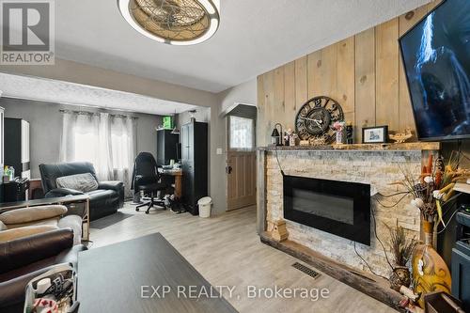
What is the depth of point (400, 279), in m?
1.563
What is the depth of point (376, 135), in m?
1.771
